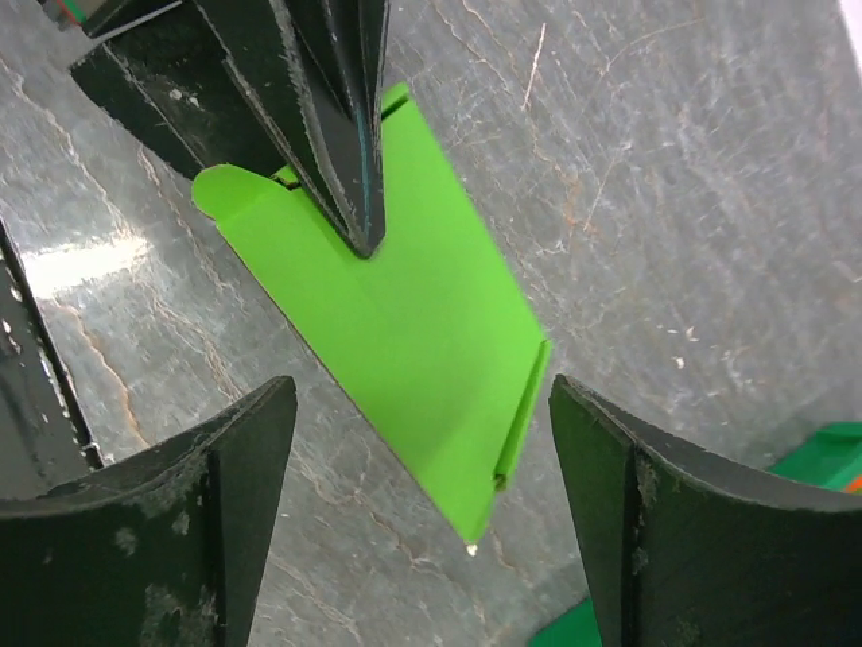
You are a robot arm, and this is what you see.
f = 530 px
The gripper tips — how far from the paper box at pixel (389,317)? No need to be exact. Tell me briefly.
The distance separating the paper box at pixel (389,317) from the fingertips is 0.03 meters.

